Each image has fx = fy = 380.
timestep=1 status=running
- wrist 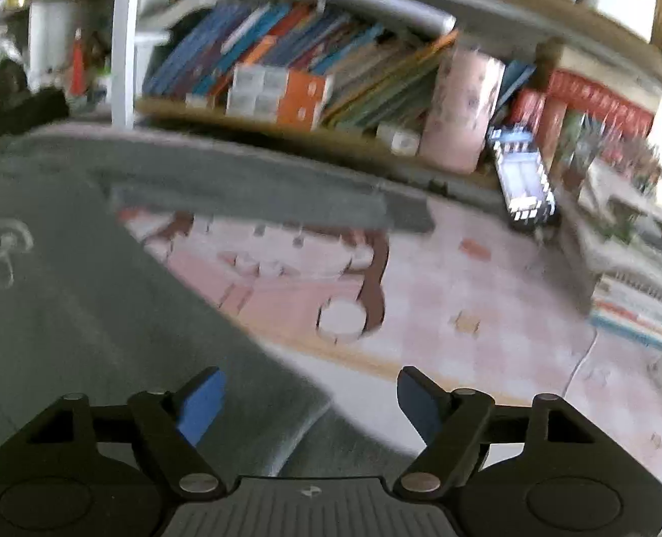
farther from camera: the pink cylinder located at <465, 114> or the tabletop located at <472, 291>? pink cylinder
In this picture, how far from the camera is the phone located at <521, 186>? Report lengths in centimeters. 45.4
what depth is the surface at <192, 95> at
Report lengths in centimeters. 57.7
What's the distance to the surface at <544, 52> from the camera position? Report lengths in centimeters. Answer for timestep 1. 47.0
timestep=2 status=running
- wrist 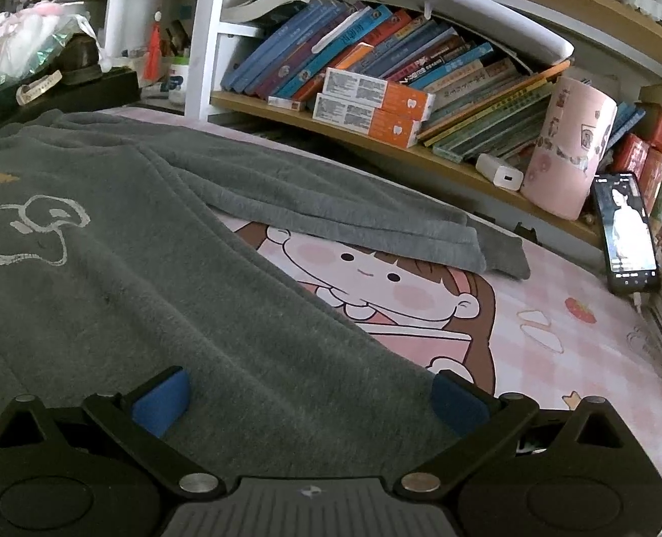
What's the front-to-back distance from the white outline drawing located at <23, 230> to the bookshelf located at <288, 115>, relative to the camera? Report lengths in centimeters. 31.7
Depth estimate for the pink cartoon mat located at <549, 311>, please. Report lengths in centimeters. 27.5
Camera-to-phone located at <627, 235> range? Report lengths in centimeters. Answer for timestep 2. 35.0
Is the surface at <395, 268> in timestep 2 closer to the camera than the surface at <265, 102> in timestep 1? Yes.
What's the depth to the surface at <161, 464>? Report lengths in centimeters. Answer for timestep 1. 5.6
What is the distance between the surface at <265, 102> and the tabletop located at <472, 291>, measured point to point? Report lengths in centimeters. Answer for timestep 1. 40.0
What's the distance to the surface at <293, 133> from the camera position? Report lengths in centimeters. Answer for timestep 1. 52.6
